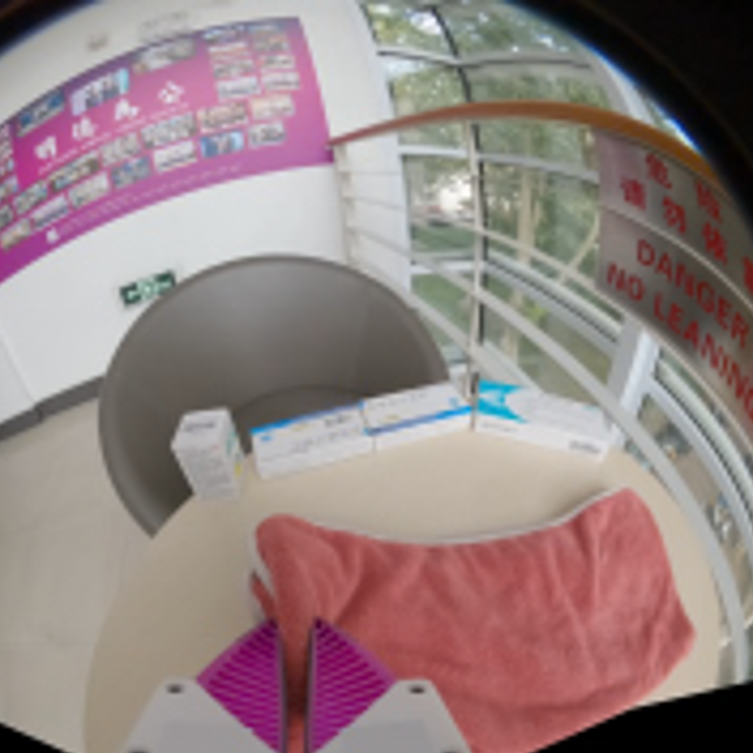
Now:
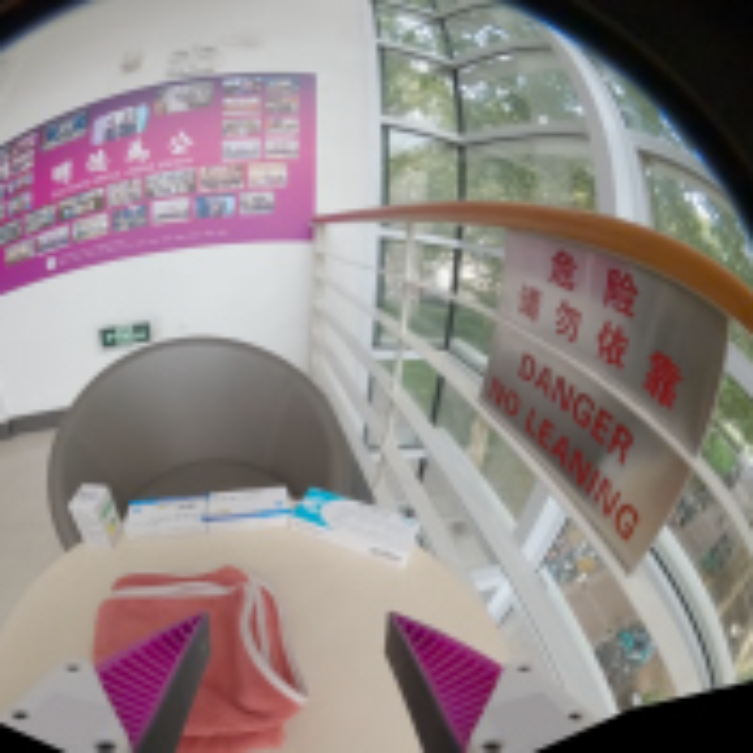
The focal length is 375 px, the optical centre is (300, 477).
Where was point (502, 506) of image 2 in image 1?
hidden
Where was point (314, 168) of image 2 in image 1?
[319, 96]
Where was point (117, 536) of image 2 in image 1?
[247, 479]
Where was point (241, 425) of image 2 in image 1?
[316, 345]
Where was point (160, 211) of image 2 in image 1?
[163, 159]
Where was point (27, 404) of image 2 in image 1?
[54, 383]
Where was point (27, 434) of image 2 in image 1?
[59, 414]
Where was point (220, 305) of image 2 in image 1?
[246, 240]
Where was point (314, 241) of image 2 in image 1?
[335, 163]
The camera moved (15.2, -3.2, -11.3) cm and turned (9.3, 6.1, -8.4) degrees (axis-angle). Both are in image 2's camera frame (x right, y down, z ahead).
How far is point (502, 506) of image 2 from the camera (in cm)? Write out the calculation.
Match in image 1: hidden, so can't triangulate
Depth by eye ≈ 196.7 cm
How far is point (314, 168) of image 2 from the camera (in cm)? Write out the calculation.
Match in image 1: (319, 96)
Lens distortion: too large to triangulate
Depth by eye ≈ 148.6 cm
